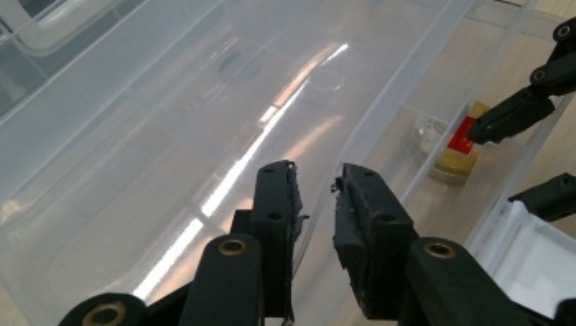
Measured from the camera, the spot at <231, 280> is 0.061 meters away.
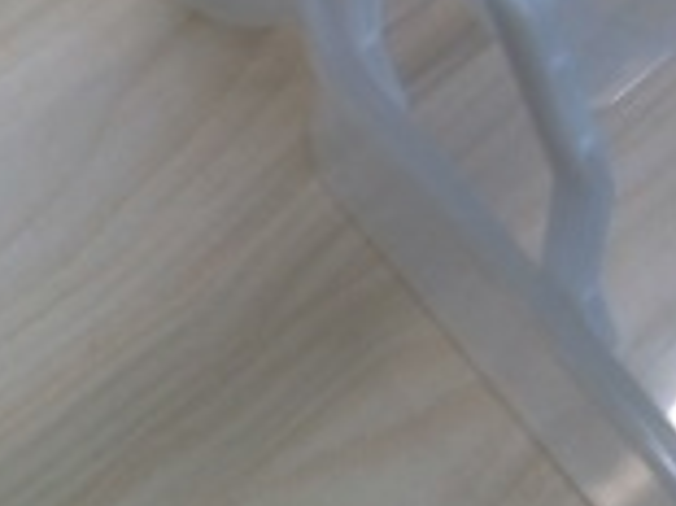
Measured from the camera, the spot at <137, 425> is 0.250 meters away.
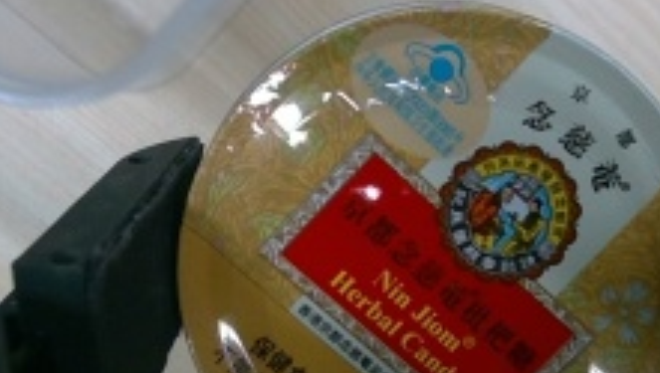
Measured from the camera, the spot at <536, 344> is 0.073 meters away.
